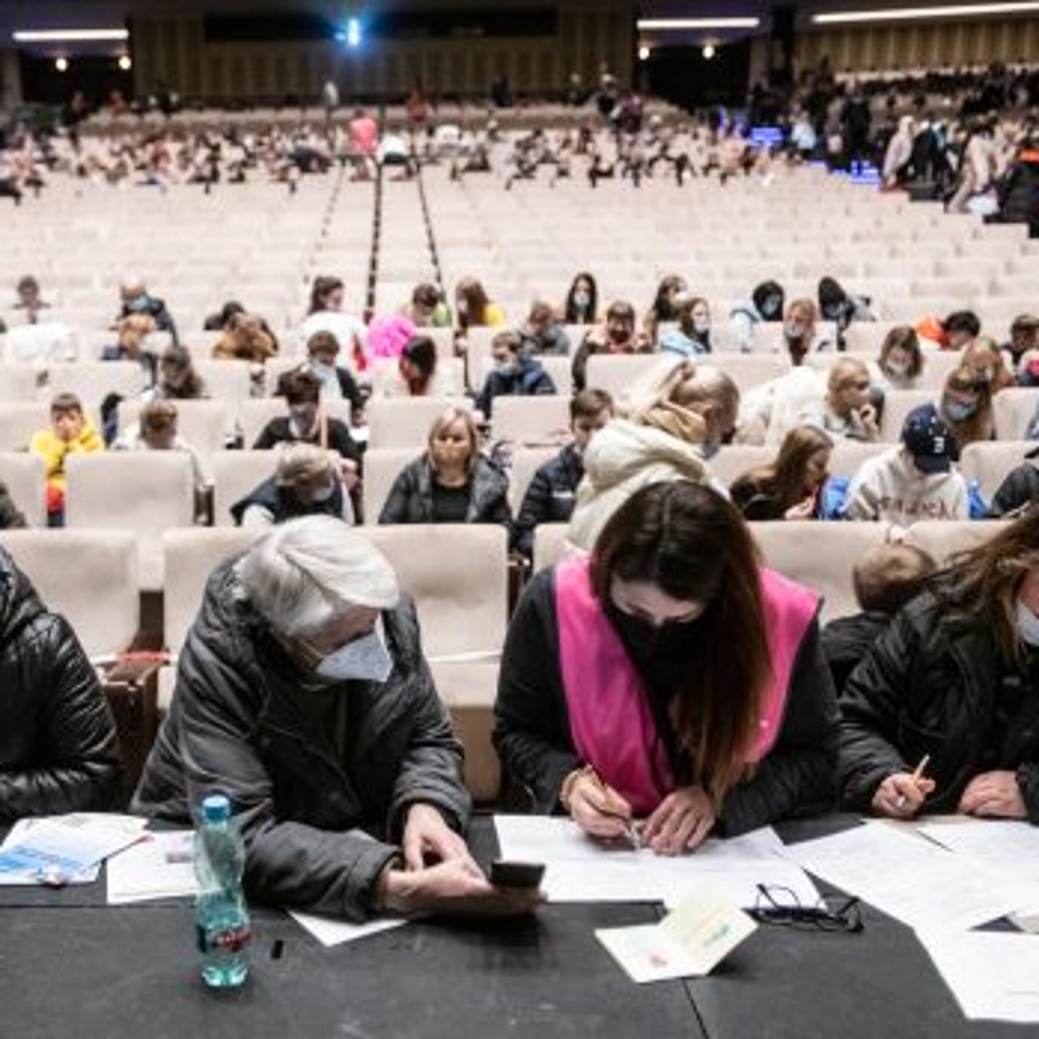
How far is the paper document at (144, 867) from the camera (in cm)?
181.2
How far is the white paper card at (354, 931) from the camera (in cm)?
165.1
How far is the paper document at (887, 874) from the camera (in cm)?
176.5
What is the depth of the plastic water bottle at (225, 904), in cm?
158.6
